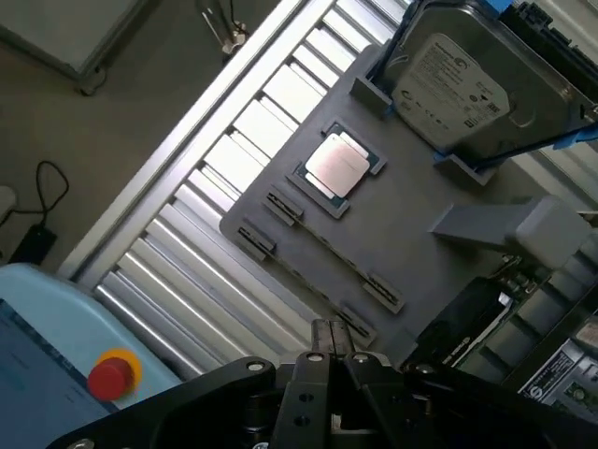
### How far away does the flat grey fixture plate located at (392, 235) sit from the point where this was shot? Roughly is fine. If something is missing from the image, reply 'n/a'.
0.32 m.

